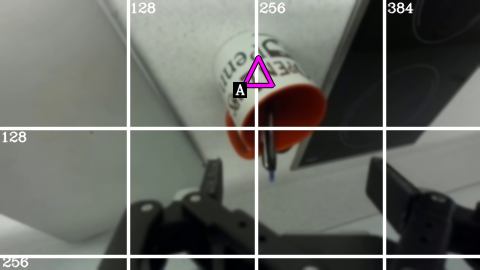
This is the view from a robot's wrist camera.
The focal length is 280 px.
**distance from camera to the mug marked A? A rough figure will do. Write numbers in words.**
twenty-four centimetres

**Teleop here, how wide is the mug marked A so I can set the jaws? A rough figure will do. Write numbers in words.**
eight centimetres

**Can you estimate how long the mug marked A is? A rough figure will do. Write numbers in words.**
twelve centimetres

